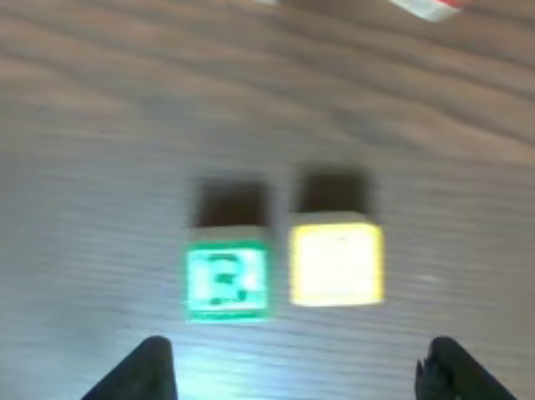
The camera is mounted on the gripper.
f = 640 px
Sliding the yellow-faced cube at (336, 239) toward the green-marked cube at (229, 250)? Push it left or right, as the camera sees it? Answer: Left
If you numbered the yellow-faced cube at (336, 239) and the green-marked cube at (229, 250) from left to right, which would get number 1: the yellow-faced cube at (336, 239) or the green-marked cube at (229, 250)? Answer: The green-marked cube
